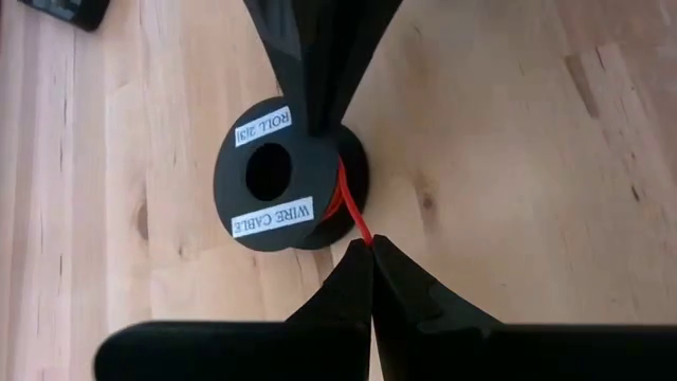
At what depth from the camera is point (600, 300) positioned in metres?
0.125

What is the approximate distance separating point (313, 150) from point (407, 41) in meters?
0.082

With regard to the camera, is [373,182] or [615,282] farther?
[373,182]

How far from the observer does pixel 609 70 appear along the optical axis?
0.133 m

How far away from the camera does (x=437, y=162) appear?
0.515ft

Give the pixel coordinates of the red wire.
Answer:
[362,229]

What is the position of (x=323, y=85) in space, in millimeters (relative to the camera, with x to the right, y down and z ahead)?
(-6, -36, 113)

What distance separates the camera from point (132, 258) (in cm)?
23.5

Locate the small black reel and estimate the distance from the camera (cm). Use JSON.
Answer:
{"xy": [277, 177], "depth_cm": 15.8}

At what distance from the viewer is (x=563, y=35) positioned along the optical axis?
142 millimetres

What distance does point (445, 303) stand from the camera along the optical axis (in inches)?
2.50

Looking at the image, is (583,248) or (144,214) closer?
(583,248)

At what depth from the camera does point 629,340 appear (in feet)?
0.113

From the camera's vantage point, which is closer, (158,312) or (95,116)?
(158,312)

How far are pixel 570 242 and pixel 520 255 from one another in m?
0.018

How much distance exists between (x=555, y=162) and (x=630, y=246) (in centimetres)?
3.9

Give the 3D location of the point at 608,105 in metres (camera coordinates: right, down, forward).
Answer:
(0.104, -0.034, 0.132)

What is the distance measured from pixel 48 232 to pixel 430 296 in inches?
13.51

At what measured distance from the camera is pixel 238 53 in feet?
0.722
